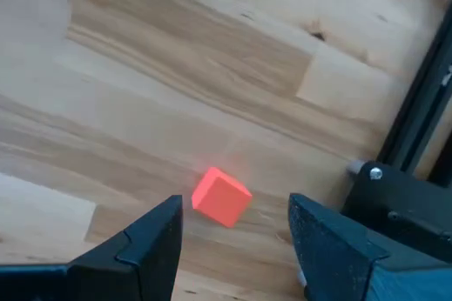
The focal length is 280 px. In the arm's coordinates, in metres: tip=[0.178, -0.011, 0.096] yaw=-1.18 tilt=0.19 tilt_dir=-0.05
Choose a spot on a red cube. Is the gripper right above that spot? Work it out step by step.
Red cube: pixel (221, 197)
Where the gripper would land: (213, 152)
Gap right in the image: about 0.003 m
Gap up in the image: about -0.025 m
Image right, in the arm's axes = (cos(yaw), sin(yaw)) = (cos(-1.18), sin(-1.18)) = (0.381, -0.925)
Image up, in the arm's axes = (-sin(yaw), cos(yaw)) = (0.925, 0.381)
Move = gap right * image right + gap up * image up = 0.003 * (0.381, -0.925) + (-0.025) * (0.925, 0.381) = (-0.022, -0.012) m
Target = tip + move = (0.178, -0.011) + (-0.022, -0.012) = (0.156, -0.023) m
Distance to move = sqrt((-0.022)^2 + (-0.012)^2) = 0.025 m
Lined up (within 0.02 m)? 0.025 >= 0.02, so no
